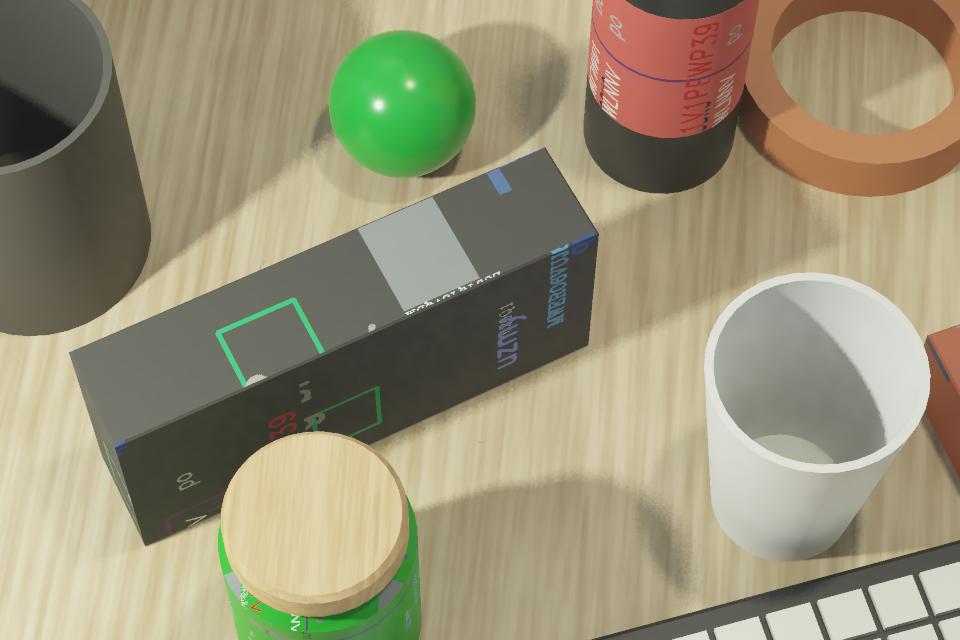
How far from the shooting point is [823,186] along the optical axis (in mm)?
916

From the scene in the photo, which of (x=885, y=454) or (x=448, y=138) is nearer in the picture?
(x=885, y=454)

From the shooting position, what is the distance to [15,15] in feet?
2.771

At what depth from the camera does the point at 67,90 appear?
2.894ft

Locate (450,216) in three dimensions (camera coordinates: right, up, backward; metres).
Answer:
(-0.010, 0.036, -0.814)

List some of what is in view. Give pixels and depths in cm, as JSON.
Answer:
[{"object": "jar", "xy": [320, 544], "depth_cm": 74.0}, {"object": "box", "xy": [343, 339], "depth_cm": 79.0}]

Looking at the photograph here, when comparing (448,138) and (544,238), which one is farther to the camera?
(448,138)

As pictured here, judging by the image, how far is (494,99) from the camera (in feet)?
3.076

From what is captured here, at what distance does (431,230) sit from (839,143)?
18.2 centimetres

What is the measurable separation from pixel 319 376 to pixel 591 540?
122 mm

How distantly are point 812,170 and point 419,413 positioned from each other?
0.184 m

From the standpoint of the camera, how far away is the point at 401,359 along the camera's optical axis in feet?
2.685

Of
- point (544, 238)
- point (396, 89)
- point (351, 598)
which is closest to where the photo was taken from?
point (351, 598)

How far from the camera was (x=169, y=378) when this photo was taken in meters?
0.783

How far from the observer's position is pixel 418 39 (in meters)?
0.887

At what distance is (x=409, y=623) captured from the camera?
0.790 meters

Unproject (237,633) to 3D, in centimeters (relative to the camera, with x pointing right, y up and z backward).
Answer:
(-8.3, -10.8, -80.7)

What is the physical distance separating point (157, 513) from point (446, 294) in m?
0.131
